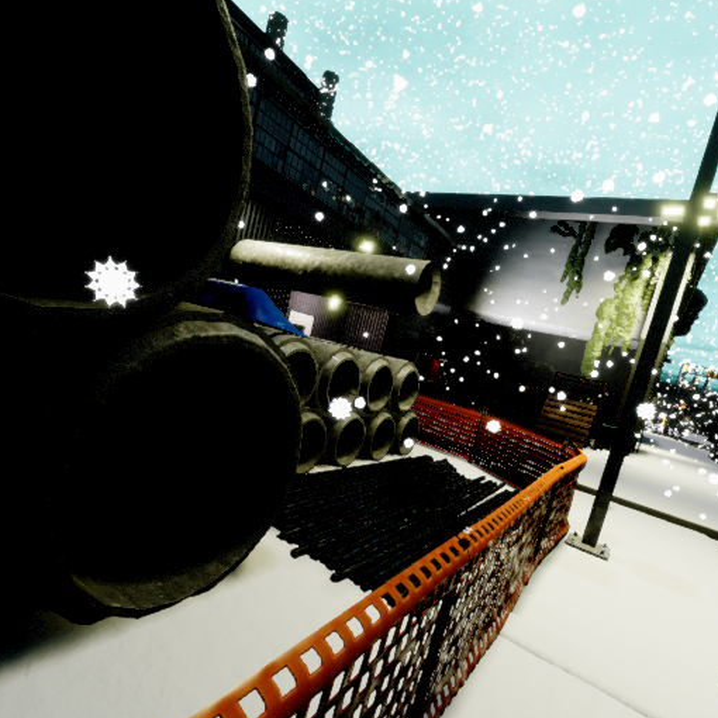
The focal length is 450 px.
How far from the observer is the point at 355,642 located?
1.14 m

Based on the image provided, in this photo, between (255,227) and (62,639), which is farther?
(255,227)

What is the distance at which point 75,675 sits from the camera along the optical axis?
7.00 ft

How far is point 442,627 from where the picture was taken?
186 cm

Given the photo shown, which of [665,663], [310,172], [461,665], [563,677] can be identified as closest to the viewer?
[461,665]

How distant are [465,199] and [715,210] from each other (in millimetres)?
10676

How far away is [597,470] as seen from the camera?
1227cm

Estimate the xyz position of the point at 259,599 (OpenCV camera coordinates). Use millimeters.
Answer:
(-718, 1740, 3118)

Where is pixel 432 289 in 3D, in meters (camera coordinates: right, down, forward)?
(1.54, -1.42, 9.57)

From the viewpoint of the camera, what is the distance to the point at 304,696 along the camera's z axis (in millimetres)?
945

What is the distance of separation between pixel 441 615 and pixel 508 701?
1.23 metres

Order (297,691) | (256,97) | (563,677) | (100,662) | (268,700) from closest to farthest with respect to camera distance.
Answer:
(268,700) < (297,691) < (100,662) < (563,677) < (256,97)

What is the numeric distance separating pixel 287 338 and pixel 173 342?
3.08 m

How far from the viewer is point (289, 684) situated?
2394 mm

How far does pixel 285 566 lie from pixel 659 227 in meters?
22.8

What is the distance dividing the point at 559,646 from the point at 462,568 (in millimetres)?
2055

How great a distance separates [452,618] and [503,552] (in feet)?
2.86

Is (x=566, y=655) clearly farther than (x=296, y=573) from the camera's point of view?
No

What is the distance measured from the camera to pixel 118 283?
1.91 metres

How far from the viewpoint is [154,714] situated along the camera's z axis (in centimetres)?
203

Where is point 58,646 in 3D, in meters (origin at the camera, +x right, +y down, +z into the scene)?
(-1.62, 1.55, 2.29)

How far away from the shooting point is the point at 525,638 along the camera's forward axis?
3117 mm
